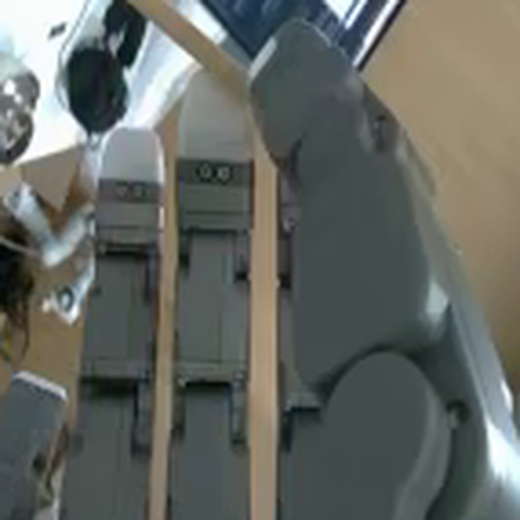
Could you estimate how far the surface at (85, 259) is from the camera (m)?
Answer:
approx. 2.67 metres
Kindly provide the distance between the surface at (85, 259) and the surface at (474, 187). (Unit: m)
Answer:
approx. 2.01 metres
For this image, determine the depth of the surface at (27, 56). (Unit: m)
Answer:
approx. 0.74 metres
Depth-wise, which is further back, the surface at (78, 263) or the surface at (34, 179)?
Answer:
the surface at (78, 263)
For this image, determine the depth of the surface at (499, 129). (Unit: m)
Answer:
approx. 2.36 metres
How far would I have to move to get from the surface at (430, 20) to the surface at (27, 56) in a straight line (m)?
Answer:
approx. 2.05 metres
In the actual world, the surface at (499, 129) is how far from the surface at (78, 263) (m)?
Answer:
approx. 2.21 metres
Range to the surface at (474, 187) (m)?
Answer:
approx. 2.42 metres
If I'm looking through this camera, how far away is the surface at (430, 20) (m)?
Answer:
approx. 2.33 metres
